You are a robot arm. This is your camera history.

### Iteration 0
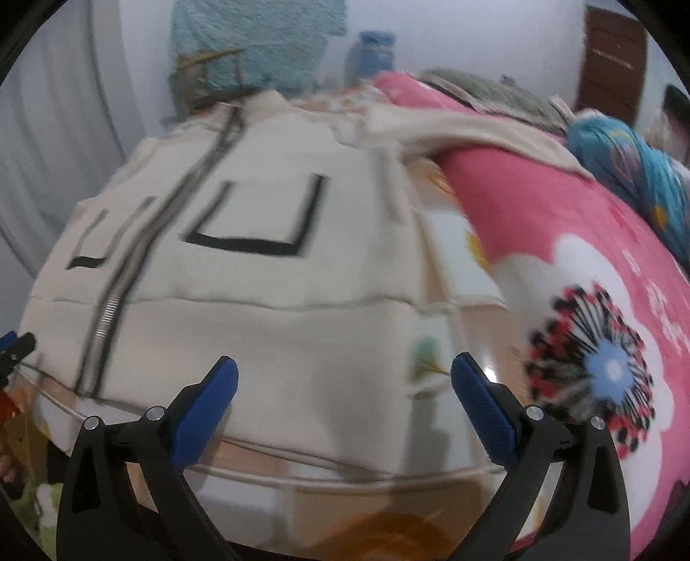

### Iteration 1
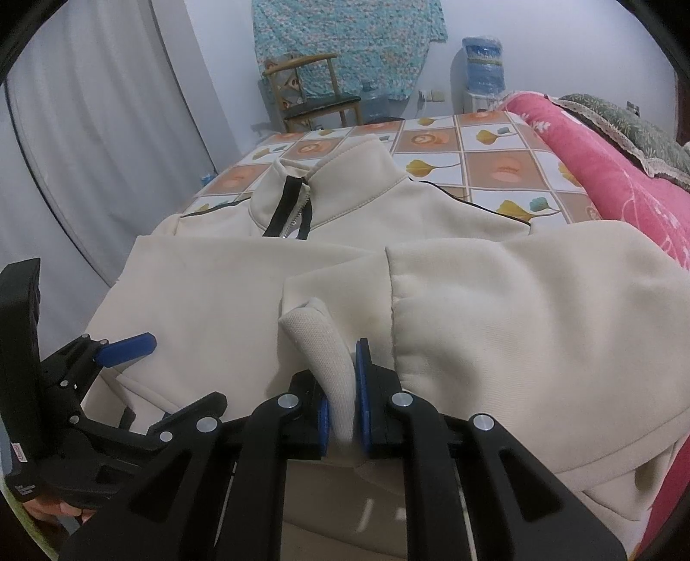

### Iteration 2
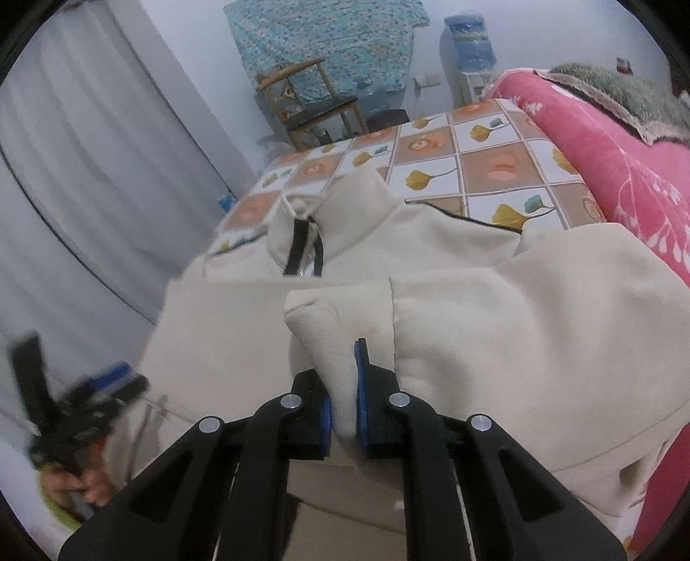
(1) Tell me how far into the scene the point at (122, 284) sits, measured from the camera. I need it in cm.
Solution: Approx. 100.1 centimetres.
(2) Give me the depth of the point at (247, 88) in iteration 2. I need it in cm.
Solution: Approx. 148.0 centimetres.
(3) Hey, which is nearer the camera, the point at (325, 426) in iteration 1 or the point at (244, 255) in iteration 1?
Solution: The point at (325, 426) in iteration 1.
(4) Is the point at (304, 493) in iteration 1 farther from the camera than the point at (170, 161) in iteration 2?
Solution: No.
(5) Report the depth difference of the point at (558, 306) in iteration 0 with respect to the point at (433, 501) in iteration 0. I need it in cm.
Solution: Approx. 4.8 centimetres.
